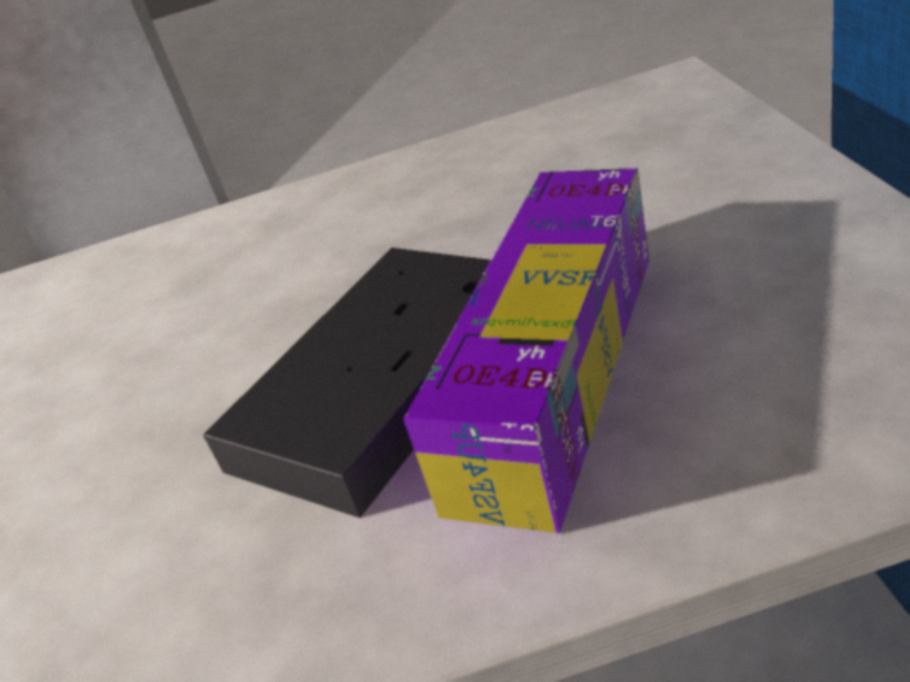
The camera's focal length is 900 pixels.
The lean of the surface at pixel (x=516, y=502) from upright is 0°.
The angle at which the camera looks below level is 36°.
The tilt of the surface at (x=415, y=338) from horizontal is 0°.
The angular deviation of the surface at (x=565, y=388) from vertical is 0°.
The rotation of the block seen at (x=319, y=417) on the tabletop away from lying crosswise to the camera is 59°.
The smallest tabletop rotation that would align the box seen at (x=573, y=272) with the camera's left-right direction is 70°.
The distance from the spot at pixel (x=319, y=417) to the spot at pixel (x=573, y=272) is 6.3 inches.
